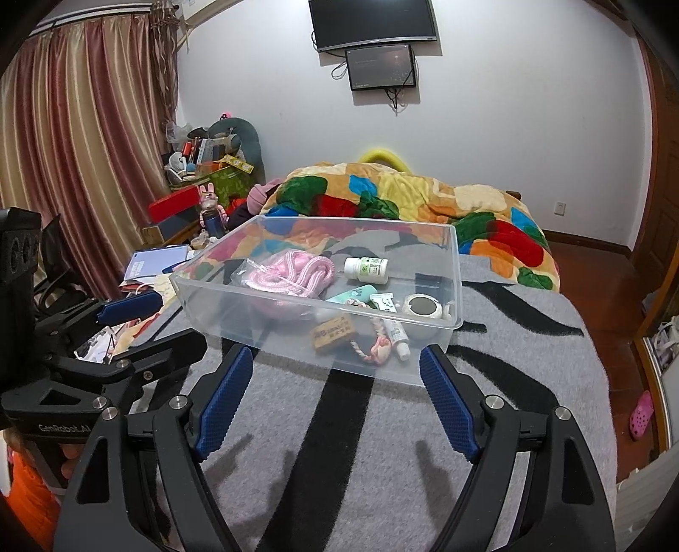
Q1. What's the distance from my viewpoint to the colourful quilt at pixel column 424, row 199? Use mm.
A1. It's roughly 777 millimeters from the lens.

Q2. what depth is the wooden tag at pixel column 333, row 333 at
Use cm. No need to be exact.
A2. About 19 centimeters.

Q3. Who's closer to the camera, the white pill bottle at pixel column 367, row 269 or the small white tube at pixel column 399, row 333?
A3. I'd say the small white tube.

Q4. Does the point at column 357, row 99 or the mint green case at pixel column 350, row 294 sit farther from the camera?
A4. Probably the point at column 357, row 99.

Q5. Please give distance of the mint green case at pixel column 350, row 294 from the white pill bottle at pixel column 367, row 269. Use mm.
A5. Roughly 41 millimeters.

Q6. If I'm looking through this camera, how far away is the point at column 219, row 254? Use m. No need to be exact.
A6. Its depth is about 0.29 meters.

